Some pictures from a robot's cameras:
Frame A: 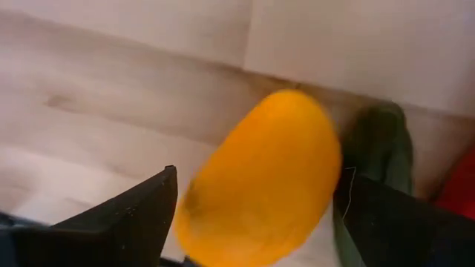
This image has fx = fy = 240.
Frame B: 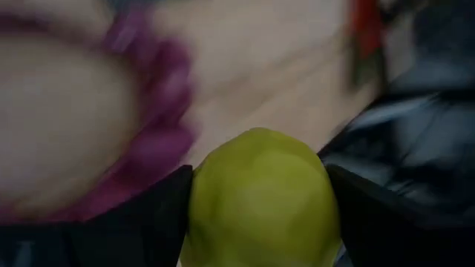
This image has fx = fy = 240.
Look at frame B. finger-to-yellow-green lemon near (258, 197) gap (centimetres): 2.9
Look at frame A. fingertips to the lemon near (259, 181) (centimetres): 2.4
